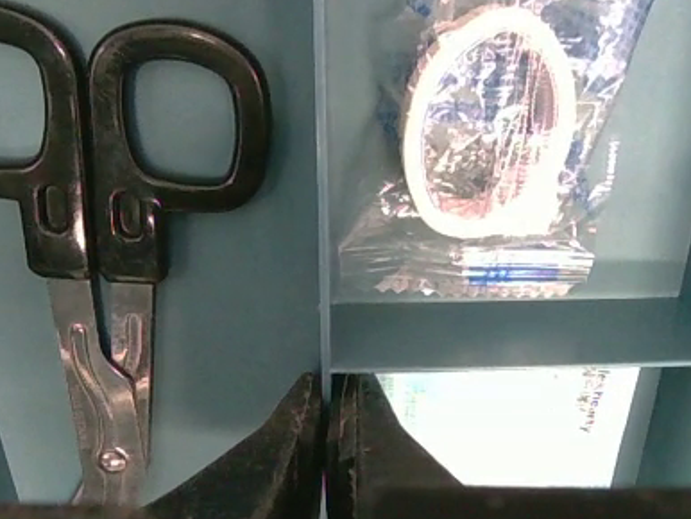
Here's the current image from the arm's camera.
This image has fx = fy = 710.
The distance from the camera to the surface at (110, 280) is 5.3 in.
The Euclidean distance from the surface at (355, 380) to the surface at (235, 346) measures 1.2 in.
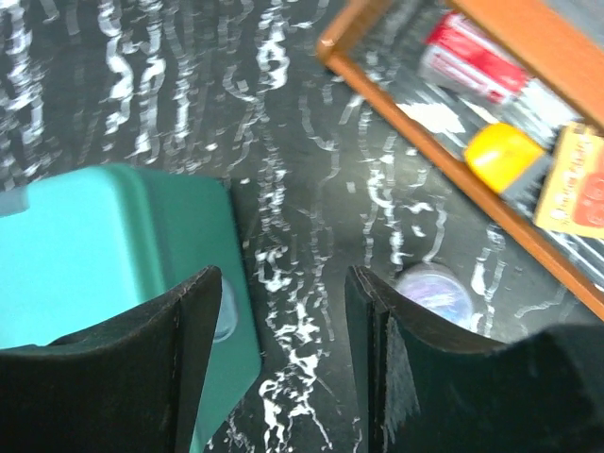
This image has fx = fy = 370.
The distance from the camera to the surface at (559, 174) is 10.6 in.
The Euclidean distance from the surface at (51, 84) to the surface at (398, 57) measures 14.7 in.
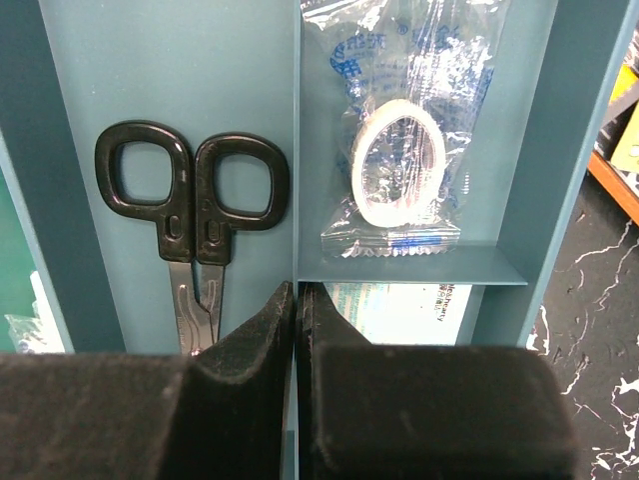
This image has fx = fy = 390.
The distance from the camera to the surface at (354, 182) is 5.1 in.
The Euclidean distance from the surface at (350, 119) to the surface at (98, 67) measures 3.1 in.
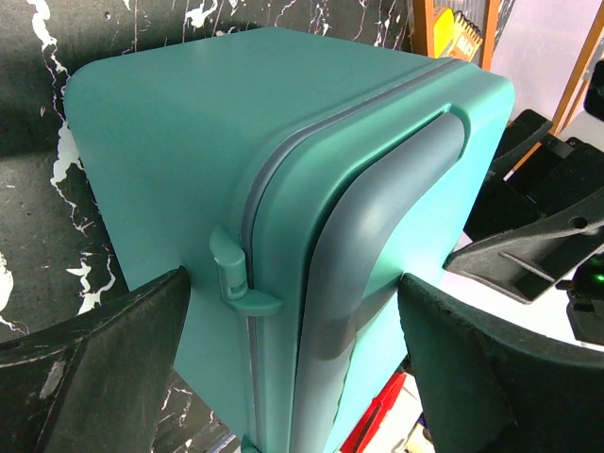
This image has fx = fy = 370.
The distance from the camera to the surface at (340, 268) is 3.8 in.
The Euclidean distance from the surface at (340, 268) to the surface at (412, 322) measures 1.8 in.
